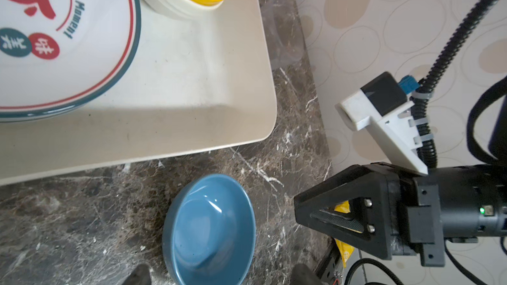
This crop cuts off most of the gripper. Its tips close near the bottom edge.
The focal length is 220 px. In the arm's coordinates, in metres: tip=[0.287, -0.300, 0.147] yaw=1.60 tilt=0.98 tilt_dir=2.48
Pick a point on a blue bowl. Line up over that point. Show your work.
Blue bowl: pixel (209, 227)
Going straight down, the gripper lands at: (109, 243)
Offset right in the image: about 0.108 m
Offset up in the image: about 0.006 m
Image right, in the arm's axes = (cos(yaw), sin(yaw)) = (cos(1.60), sin(1.60)) = (-0.029, 1.000)
Image up, in the arm's axes = (-sin(yaw), cos(yaw)) = (-1.000, -0.029)
Move = offset right * image right + offset up * image up = 0.108 * (-0.029, 1.000) + 0.006 * (-1.000, -0.029) = (-0.009, 0.108) m
New position = tip + move = (0.287, -0.300) + (-0.009, 0.108) = (0.278, -0.192) m
Distance to move = sqrt((-0.009)^2 + 0.108^2) = 0.108 m
Already lined up (within 0.02 m)? 0.108 >= 0.02, so no
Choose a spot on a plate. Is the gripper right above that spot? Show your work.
Plate: pixel (26, 29)
Going straight down, the gripper lands at: (109, 243)
Offset right in the image: about -0.078 m
Offset up in the image: about 0.141 m
Image right, in the arm's axes = (cos(yaw), sin(yaw)) = (cos(1.60), sin(1.60)) = (-0.029, 1.000)
Image up, in the arm's axes = (-sin(yaw), cos(yaw)) = (-1.000, -0.029)
Move = offset right * image right + offset up * image up = -0.078 * (-0.029, 1.000) + 0.141 * (-1.000, -0.029) = (-0.139, -0.082) m
New position = tip + move = (0.287, -0.300) + (-0.139, -0.082) = (0.148, -0.382) m
Distance to move = sqrt((-0.139)^2 + (-0.082)^2) = 0.161 m
Lined up (within 0.02 m)? 0.161 >= 0.02, so no
